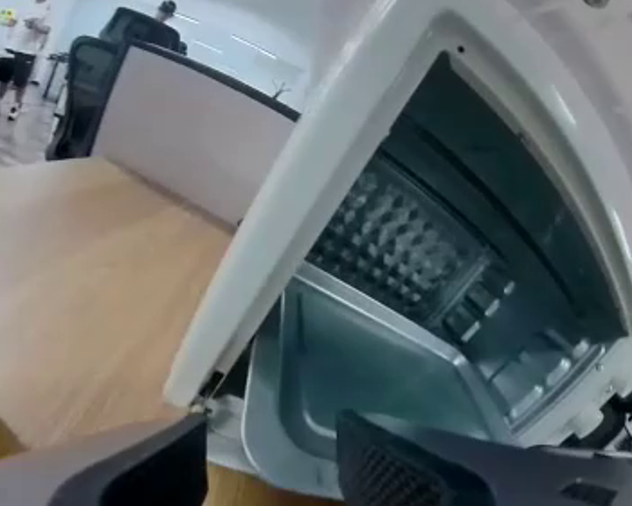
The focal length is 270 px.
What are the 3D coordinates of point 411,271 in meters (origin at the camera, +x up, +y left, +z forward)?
(-0.026, -0.145, 0.409)

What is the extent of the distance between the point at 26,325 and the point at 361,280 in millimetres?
385

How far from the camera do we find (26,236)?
17.5 cm

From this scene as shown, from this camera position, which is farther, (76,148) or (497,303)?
(76,148)

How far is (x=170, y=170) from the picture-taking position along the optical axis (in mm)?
480

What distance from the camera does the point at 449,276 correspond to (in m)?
0.421

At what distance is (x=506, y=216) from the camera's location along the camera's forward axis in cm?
18.8

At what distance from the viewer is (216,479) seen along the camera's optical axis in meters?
0.123

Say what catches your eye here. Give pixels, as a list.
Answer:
- tray (357, 368)

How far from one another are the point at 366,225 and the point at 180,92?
0.418 m

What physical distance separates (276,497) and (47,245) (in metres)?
0.293

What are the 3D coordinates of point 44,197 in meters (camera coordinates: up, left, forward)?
(0.080, 0.329, 0.236)

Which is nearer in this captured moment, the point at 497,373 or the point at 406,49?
the point at 406,49

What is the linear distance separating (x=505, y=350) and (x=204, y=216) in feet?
1.670

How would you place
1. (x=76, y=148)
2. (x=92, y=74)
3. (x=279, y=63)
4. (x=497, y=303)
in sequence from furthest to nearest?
(x=279, y=63) → (x=76, y=148) → (x=92, y=74) → (x=497, y=303)

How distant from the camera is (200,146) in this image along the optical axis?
0.474 meters

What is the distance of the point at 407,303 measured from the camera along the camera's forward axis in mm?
427

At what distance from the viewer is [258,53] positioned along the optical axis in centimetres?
405.8
